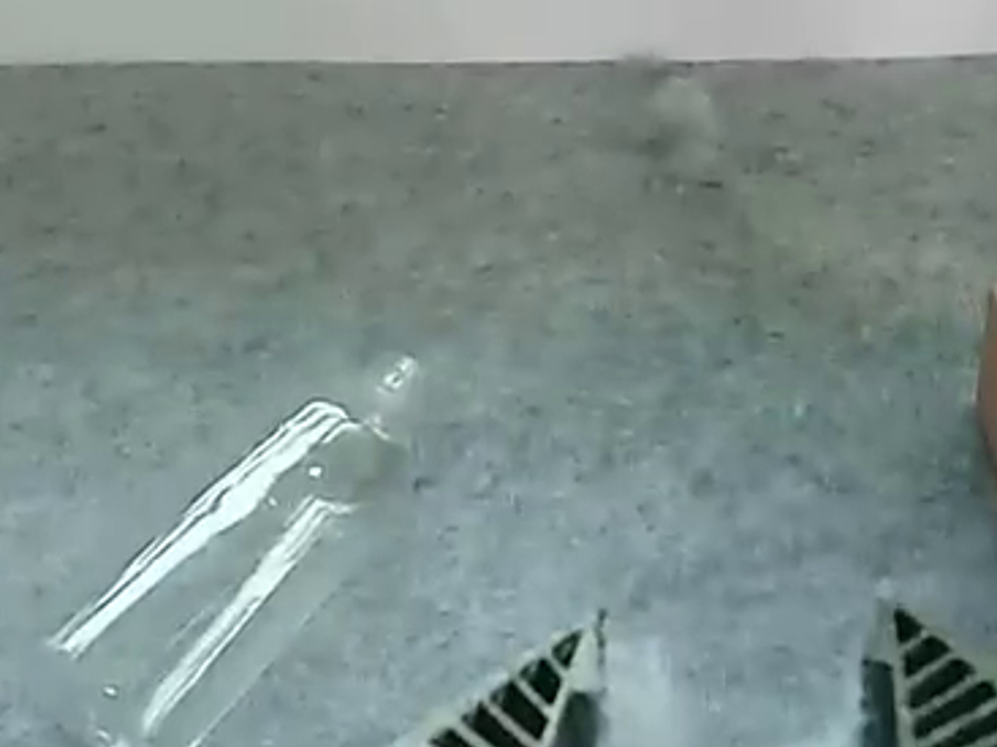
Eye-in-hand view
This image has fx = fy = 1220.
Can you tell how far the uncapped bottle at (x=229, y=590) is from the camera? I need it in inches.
Roughly 11.4 in.
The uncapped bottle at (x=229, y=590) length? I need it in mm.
Roughly 112 mm.
